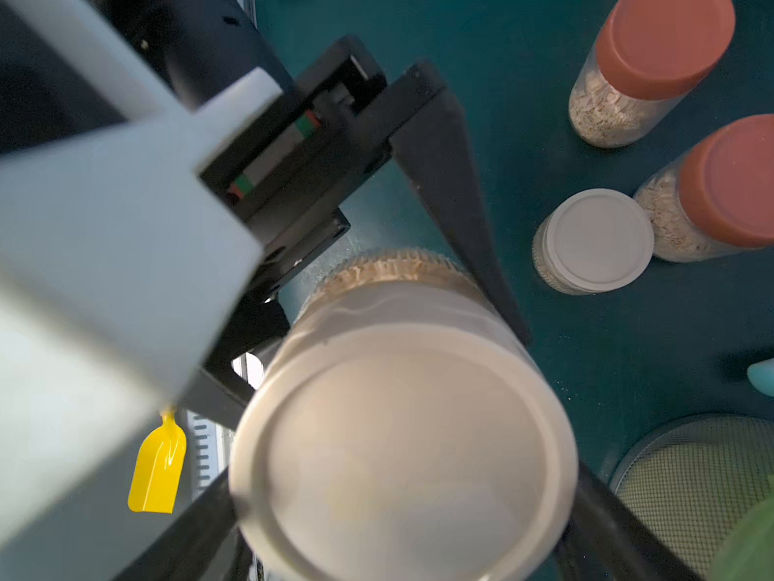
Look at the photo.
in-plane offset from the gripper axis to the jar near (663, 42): right by 19.3 centimeters, up by 12.2 centimeters
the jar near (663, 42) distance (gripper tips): 31.9 centimeters
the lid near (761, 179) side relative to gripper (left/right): right
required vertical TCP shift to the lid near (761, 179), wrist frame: up by 4.4 centimeters
